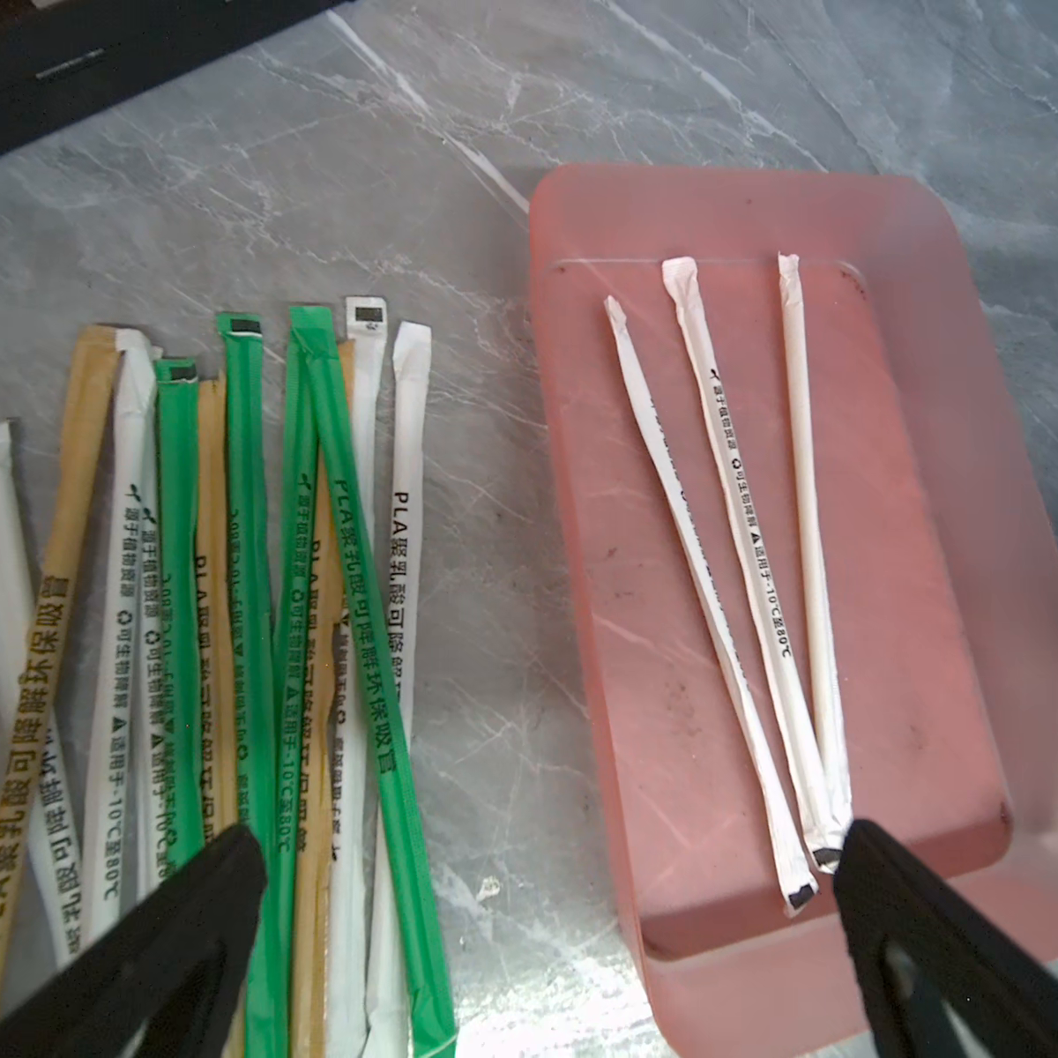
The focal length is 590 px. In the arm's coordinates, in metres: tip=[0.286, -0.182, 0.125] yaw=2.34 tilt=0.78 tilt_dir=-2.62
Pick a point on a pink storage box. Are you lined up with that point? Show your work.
Pink storage box: at (918, 548)
Spot straight below the gripper: (479, 776)
Offset right in the image ≈ 0.187 m
Offset up in the image ≈ 0.082 m
Image right, in the arm's axes = (cos(yaw), sin(yaw)) = (cos(2.34), sin(2.34)) = (-0.696, 0.718)
Image up, in the arm's axes = (-sin(yaw), cos(yaw)) = (-0.718, -0.696)
Move = offset right × image right + offset up × image up = 0.187 × (-0.696, 0.718) + 0.082 × (-0.718, -0.696) = (-0.189, 0.077) m
Target = tip + move = (0.286, -0.182) + (-0.189, 0.077) = (0.097, -0.105) m
Distance to move = √((-0.189)² + 0.077²) = 0.204 m
Lined up (within 0.02 m)? 0.204 ≥ 0.02, so no
